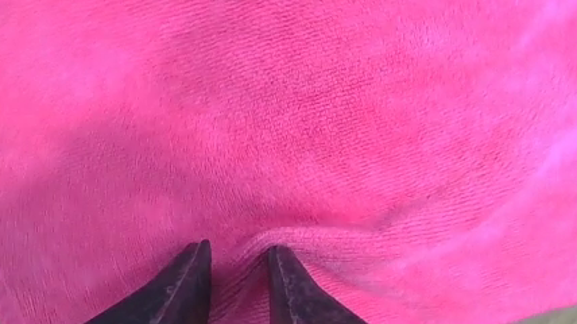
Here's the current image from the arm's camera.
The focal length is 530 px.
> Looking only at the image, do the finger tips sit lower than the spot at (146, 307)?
No.
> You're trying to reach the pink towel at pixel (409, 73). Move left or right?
Right.
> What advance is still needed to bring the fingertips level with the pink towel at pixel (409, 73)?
Approximately 4cm.
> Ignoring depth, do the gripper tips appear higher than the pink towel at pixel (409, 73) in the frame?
No.
